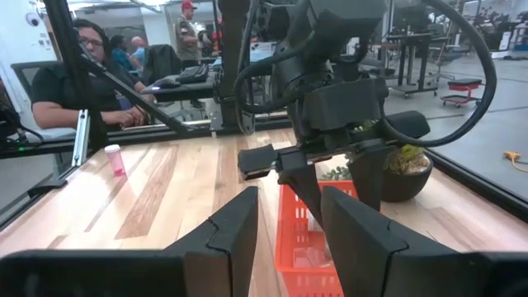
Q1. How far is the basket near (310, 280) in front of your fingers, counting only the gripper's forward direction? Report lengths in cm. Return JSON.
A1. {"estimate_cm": 8}

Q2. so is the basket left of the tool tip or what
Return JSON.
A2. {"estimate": false}

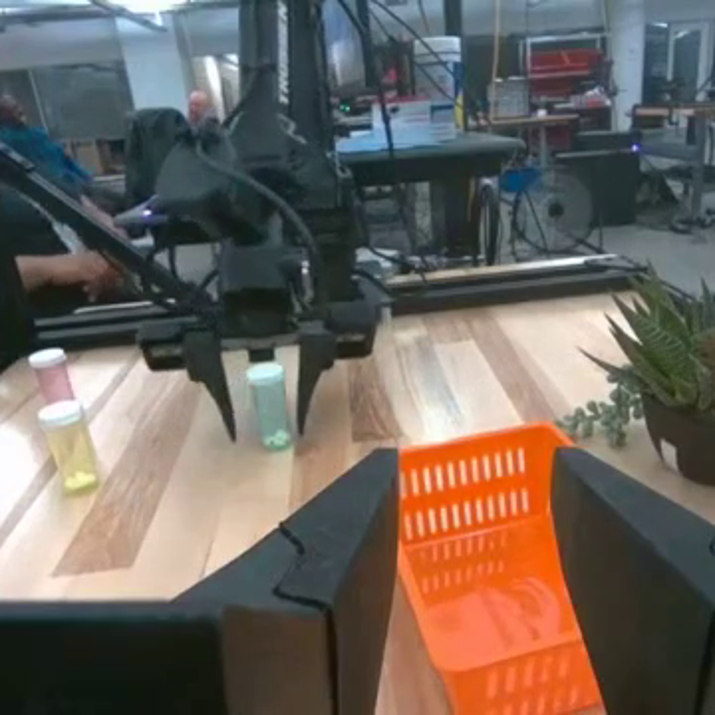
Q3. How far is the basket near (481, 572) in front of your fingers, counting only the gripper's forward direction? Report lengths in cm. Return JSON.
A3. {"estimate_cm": 18}

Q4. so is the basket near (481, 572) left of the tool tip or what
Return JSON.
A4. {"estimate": false}

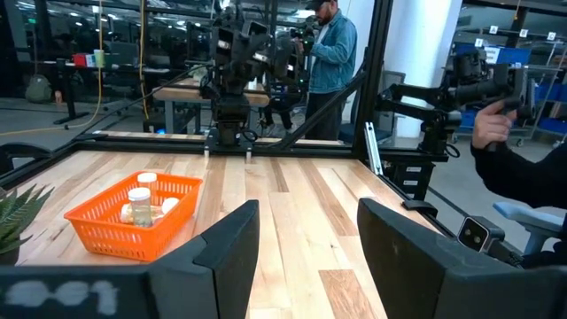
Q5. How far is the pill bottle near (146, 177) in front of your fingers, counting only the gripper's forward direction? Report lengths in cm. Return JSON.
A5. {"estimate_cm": 29}

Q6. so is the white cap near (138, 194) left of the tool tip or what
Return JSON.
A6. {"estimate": true}

